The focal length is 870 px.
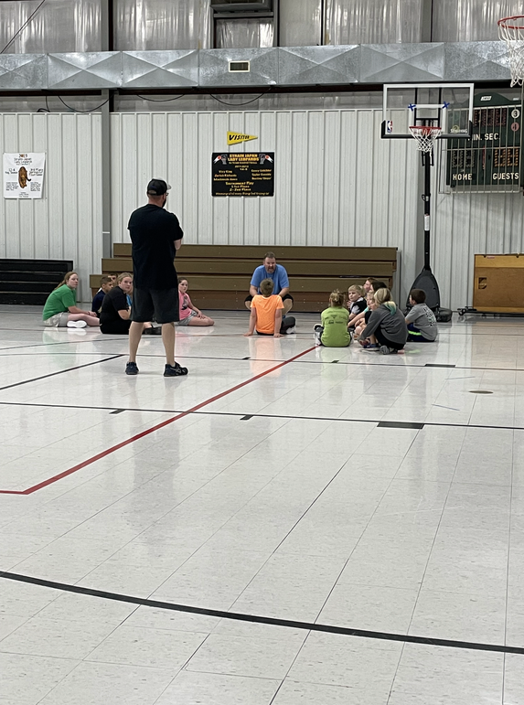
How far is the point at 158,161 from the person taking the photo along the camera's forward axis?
18125mm

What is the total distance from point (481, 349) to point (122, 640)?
9.13 meters

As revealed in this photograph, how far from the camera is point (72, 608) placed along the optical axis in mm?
2975

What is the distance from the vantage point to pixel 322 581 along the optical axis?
3244mm

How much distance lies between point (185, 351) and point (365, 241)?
7.65 meters

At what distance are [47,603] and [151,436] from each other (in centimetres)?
281

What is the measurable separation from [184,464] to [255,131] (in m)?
13.6

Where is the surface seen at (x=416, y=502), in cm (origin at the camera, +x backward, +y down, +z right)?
(-430, 74, 76)

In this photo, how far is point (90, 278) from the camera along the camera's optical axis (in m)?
17.5

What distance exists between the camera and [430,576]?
329 cm

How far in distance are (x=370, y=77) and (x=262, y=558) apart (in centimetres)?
1456

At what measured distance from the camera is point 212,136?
17.8 meters

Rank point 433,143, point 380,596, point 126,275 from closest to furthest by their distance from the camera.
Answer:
point 380,596 < point 126,275 < point 433,143

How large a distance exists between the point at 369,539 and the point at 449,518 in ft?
1.66

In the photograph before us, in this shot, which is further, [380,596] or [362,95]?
[362,95]

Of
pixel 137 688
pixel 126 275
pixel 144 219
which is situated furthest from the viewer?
pixel 126 275

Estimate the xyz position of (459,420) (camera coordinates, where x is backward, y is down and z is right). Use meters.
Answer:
(-6.46, 0.50, 1.47)

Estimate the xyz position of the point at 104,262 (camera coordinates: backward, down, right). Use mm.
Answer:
(-17672, -1817, -3189)

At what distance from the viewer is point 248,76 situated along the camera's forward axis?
17.1 meters

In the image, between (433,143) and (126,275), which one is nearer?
(126,275)

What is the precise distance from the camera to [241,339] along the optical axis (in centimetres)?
1213

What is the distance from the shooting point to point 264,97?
57.9ft

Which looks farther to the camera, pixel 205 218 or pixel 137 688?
pixel 205 218
